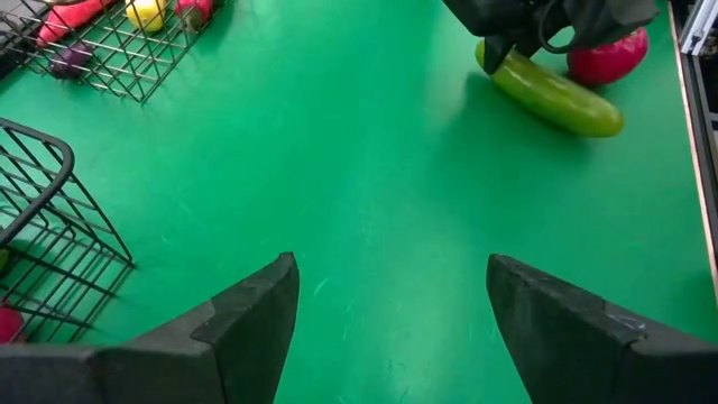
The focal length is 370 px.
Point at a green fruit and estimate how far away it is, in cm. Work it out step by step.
Location: (546, 93)
Edge pixels: (499, 69), (619, 132)
Apparent size = √((619 − 499)² + (132 − 69)²) = 136 px
Real size ≈ 12.7 cm
Distance from the camera = focal length × real size / apparent size = 370 × 12.7 / 136 = 34.6 cm
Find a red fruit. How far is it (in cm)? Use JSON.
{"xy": [599, 65], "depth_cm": 35.8}
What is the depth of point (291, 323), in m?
0.097
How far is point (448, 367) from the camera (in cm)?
25.4
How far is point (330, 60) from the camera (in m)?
0.411
